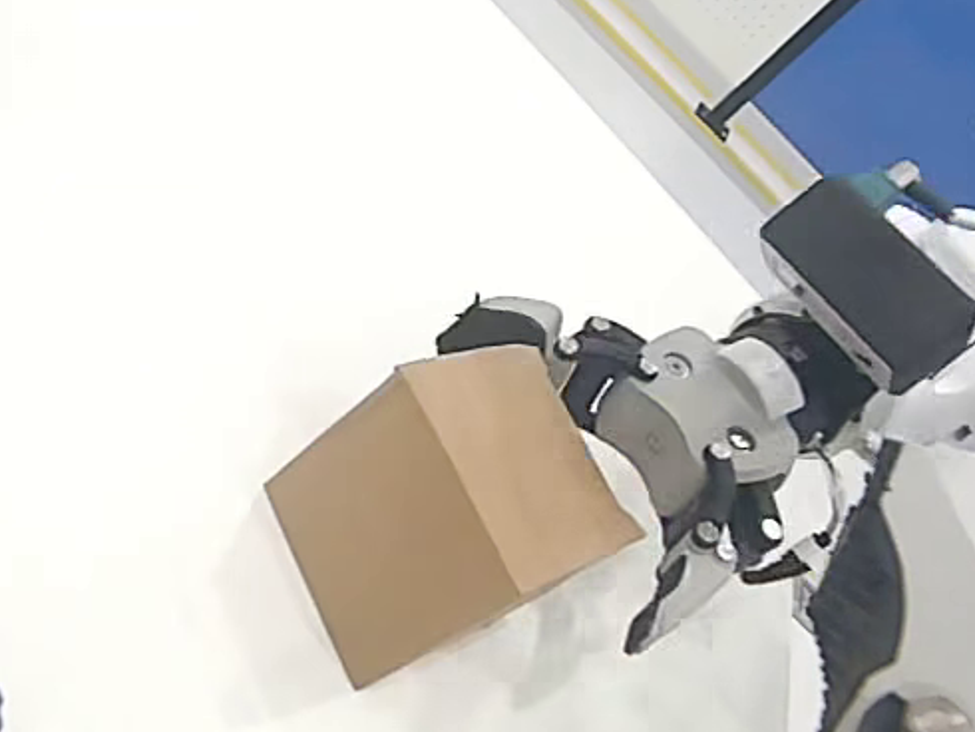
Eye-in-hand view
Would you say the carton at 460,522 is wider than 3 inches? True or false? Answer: true
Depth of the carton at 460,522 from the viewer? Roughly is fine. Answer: Around 11 inches.
